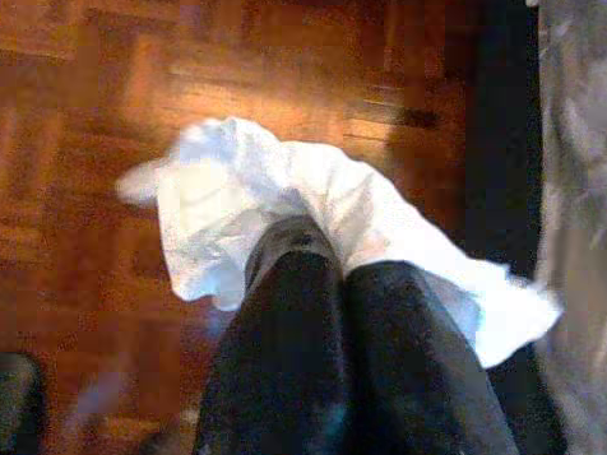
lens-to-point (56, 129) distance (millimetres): 679
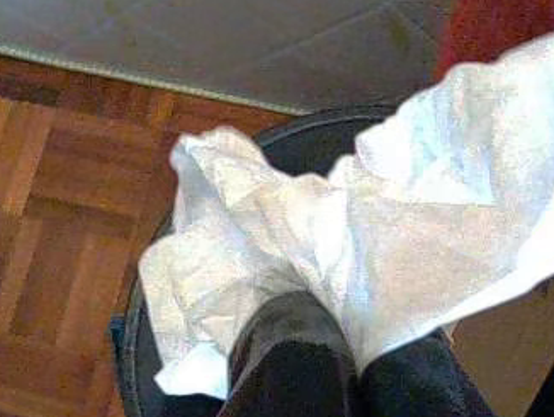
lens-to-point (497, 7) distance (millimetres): 311
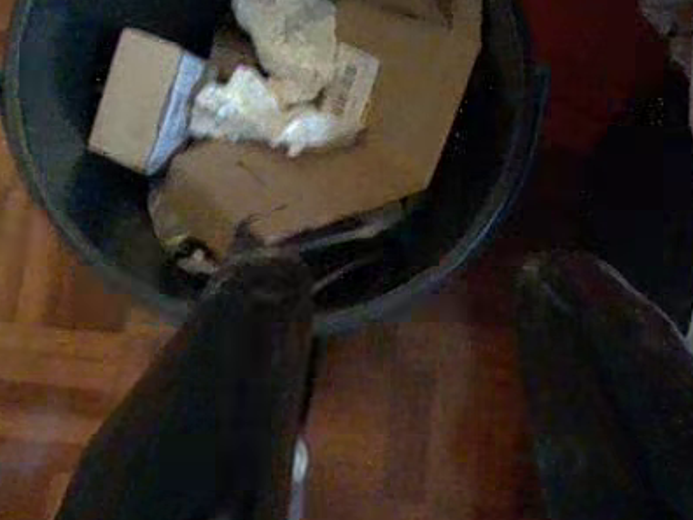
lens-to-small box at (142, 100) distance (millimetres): 445
